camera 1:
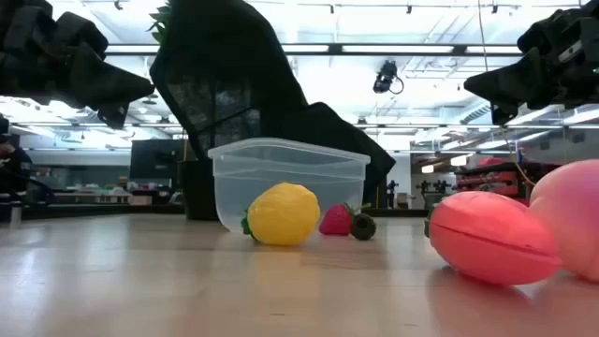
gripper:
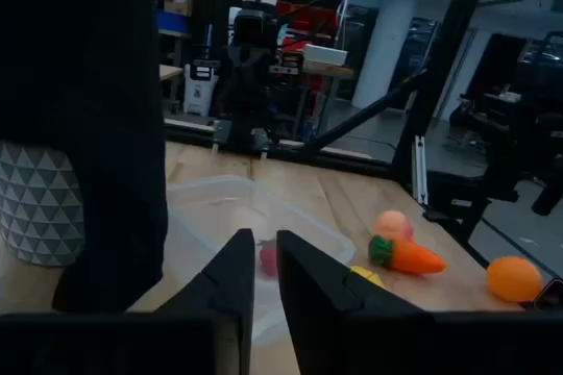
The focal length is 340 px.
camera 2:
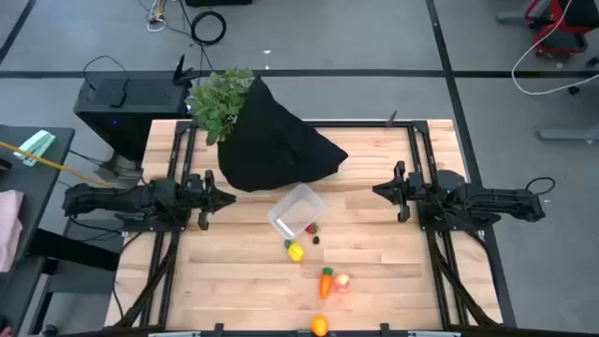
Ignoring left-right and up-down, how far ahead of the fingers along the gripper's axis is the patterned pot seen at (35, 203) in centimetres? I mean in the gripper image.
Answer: 18.0
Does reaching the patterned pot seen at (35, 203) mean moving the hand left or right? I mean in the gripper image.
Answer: left
